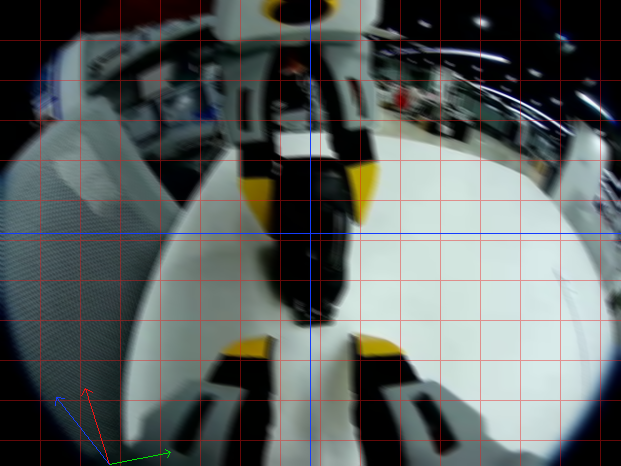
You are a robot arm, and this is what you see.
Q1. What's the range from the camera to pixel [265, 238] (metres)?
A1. 0.192 m

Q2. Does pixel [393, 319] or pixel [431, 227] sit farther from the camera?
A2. pixel [431, 227]

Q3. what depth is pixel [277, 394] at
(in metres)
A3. 0.099 m

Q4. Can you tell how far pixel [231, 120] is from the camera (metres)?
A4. 0.100 m

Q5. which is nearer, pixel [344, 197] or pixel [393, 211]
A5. pixel [344, 197]

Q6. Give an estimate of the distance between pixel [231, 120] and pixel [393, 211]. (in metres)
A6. 0.194 m

